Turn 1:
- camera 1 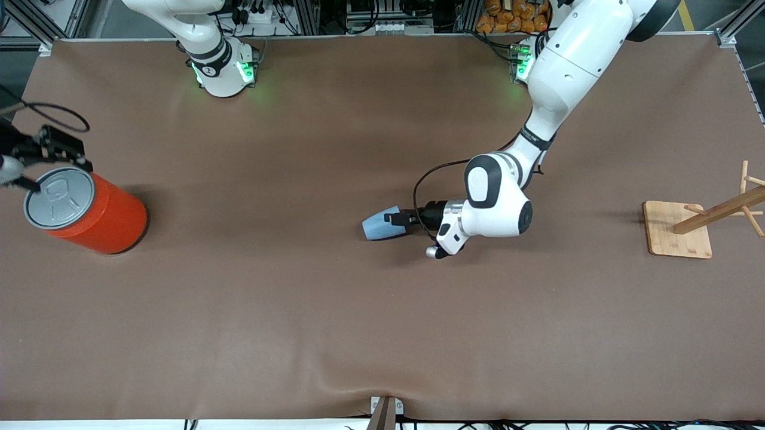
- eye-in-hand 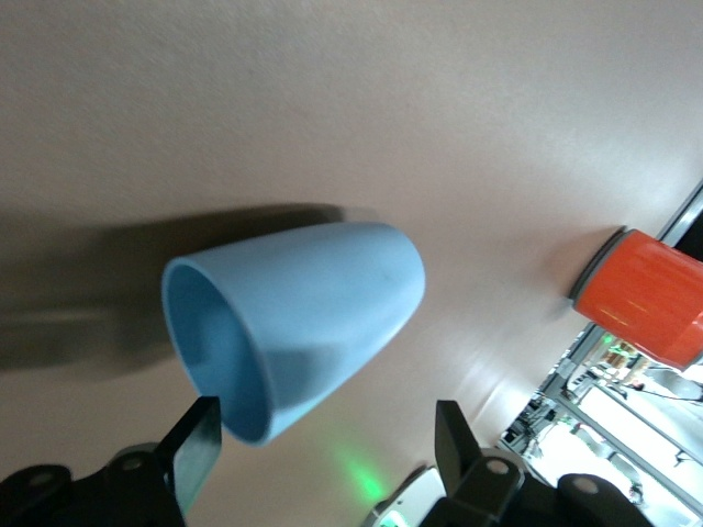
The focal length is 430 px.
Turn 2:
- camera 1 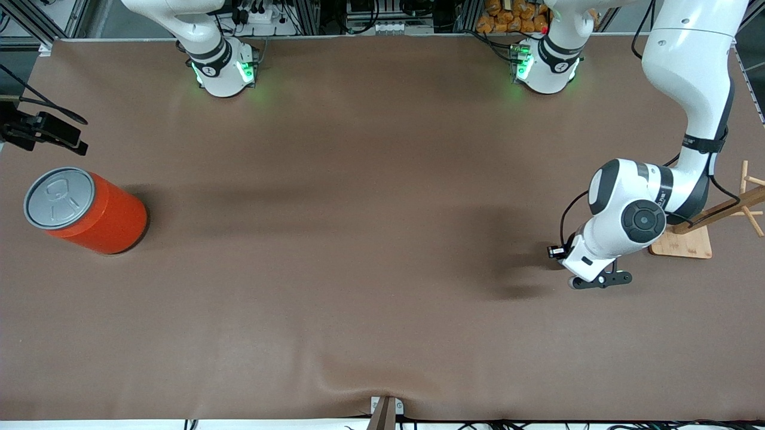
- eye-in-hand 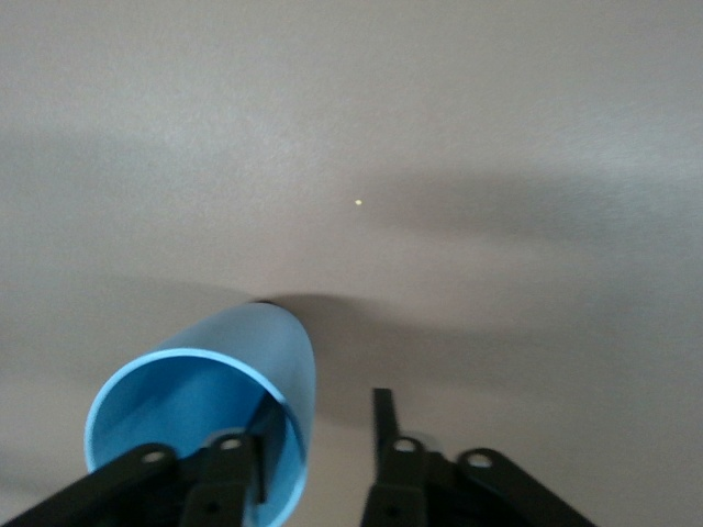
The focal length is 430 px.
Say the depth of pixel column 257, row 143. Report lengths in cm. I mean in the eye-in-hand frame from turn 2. Roughly 22.4 cm.
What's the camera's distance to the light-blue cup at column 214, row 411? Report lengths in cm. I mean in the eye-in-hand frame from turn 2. Roughly 22.2 cm.
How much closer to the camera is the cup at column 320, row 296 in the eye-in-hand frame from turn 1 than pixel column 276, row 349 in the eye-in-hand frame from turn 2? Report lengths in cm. 2.5 cm.
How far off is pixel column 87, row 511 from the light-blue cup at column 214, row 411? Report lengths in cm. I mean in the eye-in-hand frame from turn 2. Roughly 13.2 cm.
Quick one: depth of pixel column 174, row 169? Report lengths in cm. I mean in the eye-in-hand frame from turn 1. Roughly 15.3 cm.
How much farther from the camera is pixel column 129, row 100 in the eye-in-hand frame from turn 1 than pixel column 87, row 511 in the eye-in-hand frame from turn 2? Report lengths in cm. 3.8 cm.
